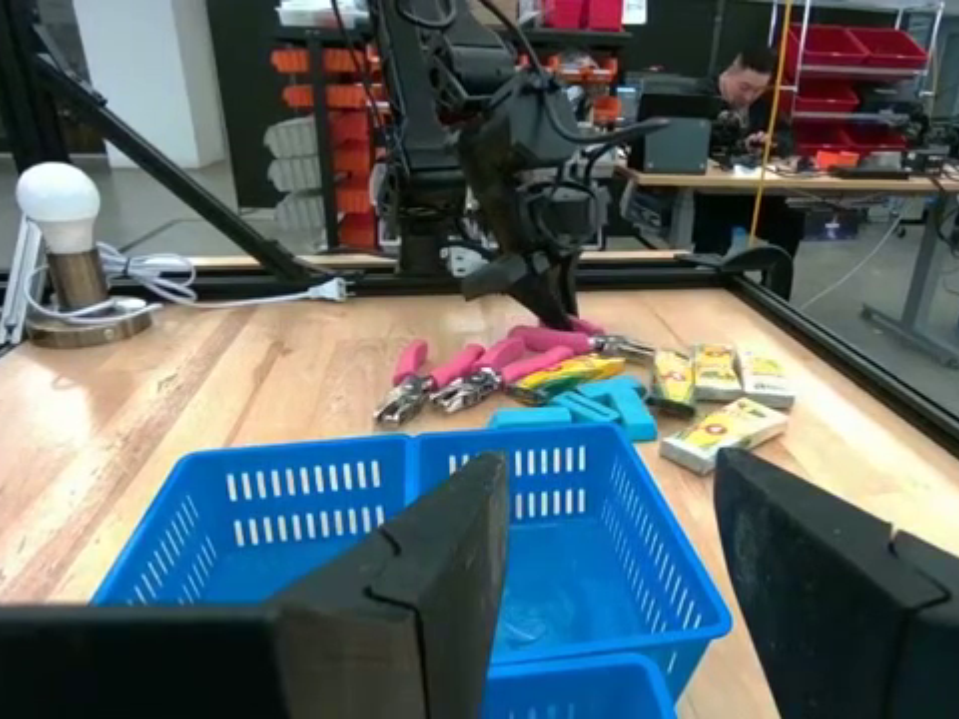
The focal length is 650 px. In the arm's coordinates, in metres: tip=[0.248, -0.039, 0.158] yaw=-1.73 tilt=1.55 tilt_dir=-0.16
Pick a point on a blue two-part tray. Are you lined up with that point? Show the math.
Blue two-part tray: pixel (248, 540)
Spot straight below the gripper: below the image
Error right in the image ~ -0.167 m
Error up in the image ~ 0.186 m
Image right, in the arm's axes = (cos(yaw), sin(yaw)) = (cos(-1.73), sin(-1.73)) = (-0.159, -0.987)
Image up, in the arm's axes = (-sin(yaw), cos(yaw)) = (0.987, -0.159)
Move = error right * image right + error up * image up = -0.167 * (-0.159, -0.987) + 0.186 * (0.987, -0.159) = (0.210, 0.135) m
Target = tip + move = (0.248, -0.039) + (0.210, 0.135) = (0.458, 0.096) m
Length of the move = sqrt(0.210**2 + 0.135**2) = 0.250 m
Lined up (within 0.02 m)? 0.250 >= 0.02, so no
